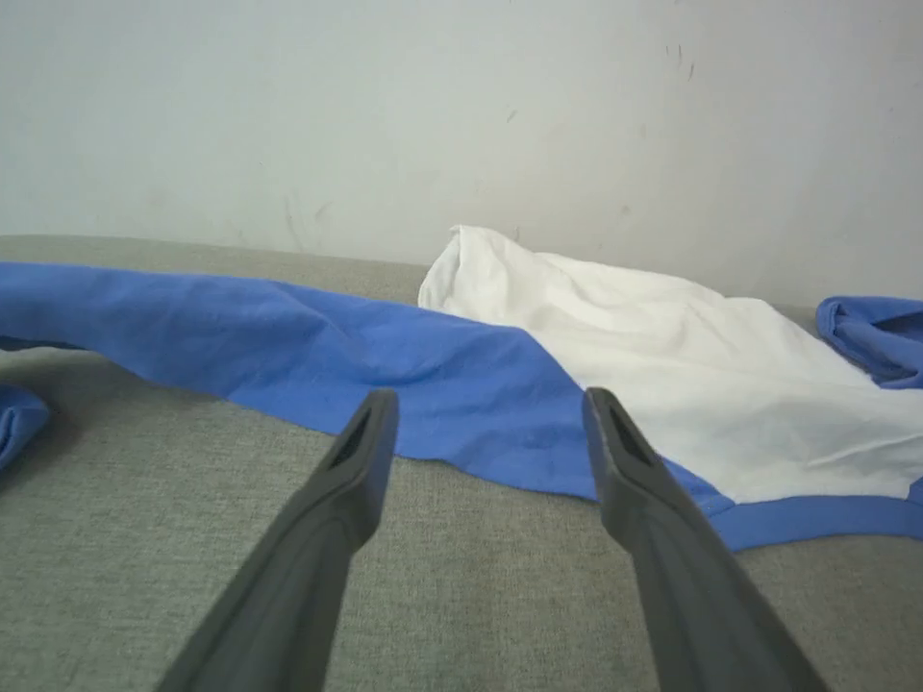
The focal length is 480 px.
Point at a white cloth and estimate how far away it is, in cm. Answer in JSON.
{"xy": [751, 405], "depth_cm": 24.1}
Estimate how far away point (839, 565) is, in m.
0.212
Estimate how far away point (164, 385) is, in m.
0.238
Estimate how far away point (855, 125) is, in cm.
53.7
